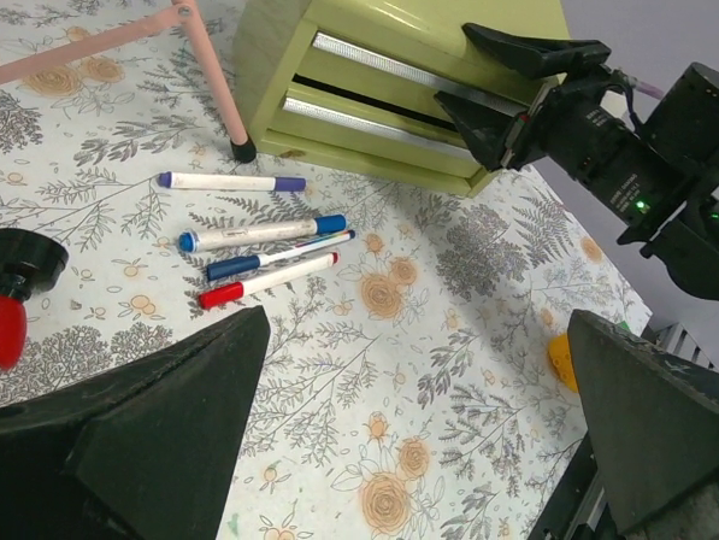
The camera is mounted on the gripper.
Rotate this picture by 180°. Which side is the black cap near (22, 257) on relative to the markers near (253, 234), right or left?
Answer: right
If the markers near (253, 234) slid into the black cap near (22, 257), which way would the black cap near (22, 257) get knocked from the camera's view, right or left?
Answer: left
